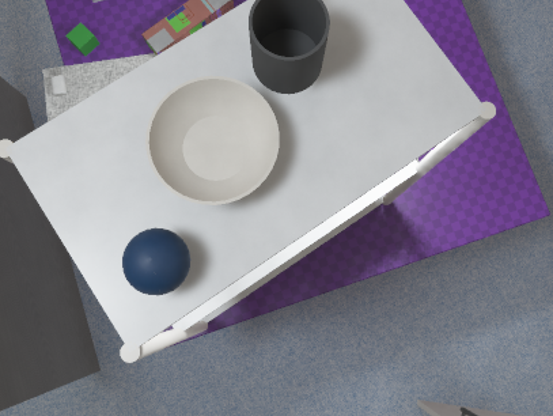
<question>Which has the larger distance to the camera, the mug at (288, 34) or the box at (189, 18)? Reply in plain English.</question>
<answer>I think the box.</answer>
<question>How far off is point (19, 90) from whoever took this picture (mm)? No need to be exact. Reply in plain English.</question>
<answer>The camera is 1788 millimeters from point (19, 90).</answer>
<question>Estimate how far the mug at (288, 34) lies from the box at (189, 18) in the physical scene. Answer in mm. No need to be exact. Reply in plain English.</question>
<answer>Approximately 588 millimeters.</answer>
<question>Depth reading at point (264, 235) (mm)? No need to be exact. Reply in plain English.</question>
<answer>It's roughly 549 millimeters from the lens.</answer>
